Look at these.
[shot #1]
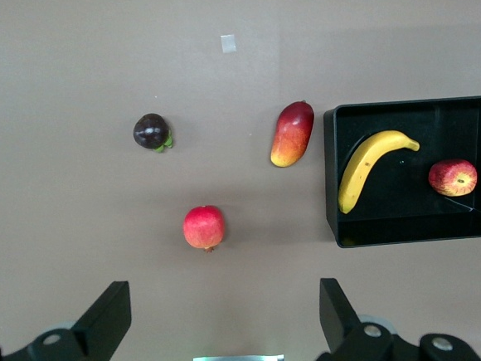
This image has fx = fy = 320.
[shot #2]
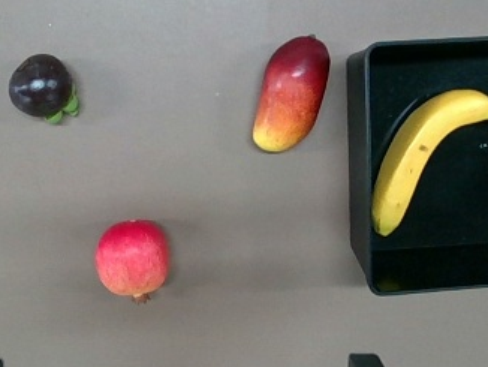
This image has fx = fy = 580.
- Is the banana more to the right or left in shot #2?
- Right.
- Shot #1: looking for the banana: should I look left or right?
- Right.
